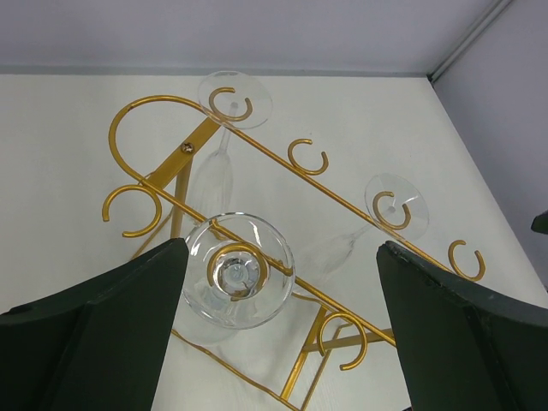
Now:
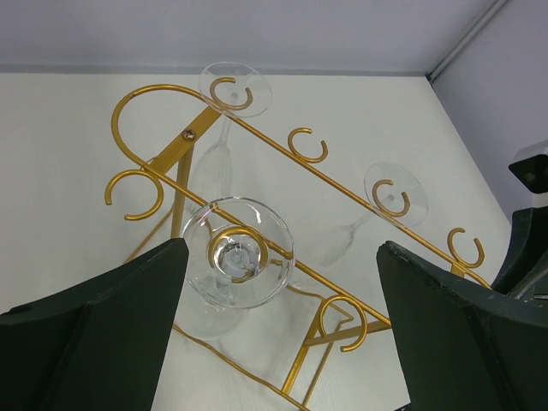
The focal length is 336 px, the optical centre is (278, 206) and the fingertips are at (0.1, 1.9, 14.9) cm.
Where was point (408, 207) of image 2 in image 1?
[408, 220]
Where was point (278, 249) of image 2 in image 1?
[278, 266]
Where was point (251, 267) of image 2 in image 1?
[250, 285]
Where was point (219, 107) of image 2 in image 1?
[218, 118]
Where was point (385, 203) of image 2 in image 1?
[386, 215]
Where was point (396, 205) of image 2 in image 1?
[396, 218]
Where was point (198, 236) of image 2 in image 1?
[197, 253]
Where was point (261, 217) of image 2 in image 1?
[261, 233]
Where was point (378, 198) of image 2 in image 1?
[379, 210]
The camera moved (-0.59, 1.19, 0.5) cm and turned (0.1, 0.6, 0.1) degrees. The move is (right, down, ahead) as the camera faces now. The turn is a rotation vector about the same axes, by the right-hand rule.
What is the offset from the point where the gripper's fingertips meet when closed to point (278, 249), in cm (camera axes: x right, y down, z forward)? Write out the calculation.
Match in image 1: (278, 266)
Lens distortion: small
With the camera's turn undone = (278, 266) rotated by (-0.1, -0.6, -0.1) degrees = (275, 267)
Disparity in y = 267 - 249 = 18 px
Pixels from centre = 267 - 206 = 61 px
Depth = (focal length * move down - pixels from centre * move ahead) / disparity = (336 * 1.19 - 61 * 0.5) / 18 = (399.84 - 30.5) / 18 = 369.34 / 18 = 20.5 cm
Right of the camera = (x - centre x) * depth / focal length = (278 - 278) * 20.5 / 336 = 0.0 cm
Down from the camera = (y - centre y) * depth / focal length = (249 - 206) * 20.5 / 336 = 2.6 cm
Offset = (right, down, depth) - fingertips = (0.0, 2.6, 20.5) - (0.1, 1.9, 14.9) = (-0.1, 0.7, 5.6) cm
Between the fingers? no
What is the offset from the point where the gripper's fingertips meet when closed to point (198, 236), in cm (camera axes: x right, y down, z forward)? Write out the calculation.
Match in image 1: (197, 253)
Lens distortion: small
With the camera's turn undone = (197, 253) rotated by (-0.1, -0.6, -0.1) degrees = (193, 254)
Disparity in y = 254 - 236 = 18 px
Pixels from centre = 254 - 206 = 48 px
Depth = (focal length * move down - pixels from centre * move ahead) / disparity = (336 * 1.19 - 48 * 0.5) / 18 = (399.84 - 24) / 18 = 375.84 / 18 = 20.9 cm
Right of the camera = (x - centre x) * depth / focal length = (198 - 278) * 20.9 / 336 = -5.0 cm
Down from the camera = (y - centre y) * depth / focal length = (236 - 206) * 20.9 / 336 = 1.9 cm
Offset = (right, down, depth) - fingertips = (-5.0, 1.9, 20.9) - (0.1, 1.9, 14.9) = (-5.1, 0.0, 6.0) cm
Between the fingers? no
